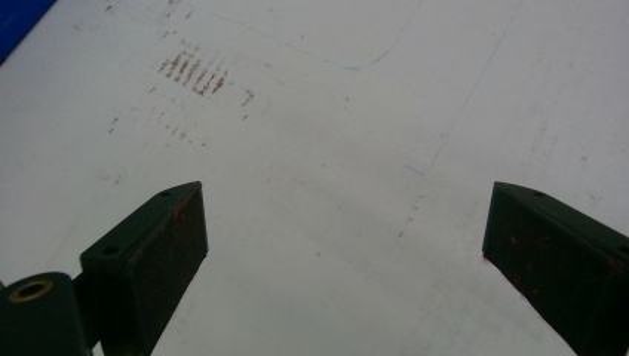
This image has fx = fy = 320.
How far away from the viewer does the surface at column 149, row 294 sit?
6.5 cm

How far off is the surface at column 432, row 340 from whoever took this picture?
21.7 cm

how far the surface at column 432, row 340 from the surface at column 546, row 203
17.2 cm

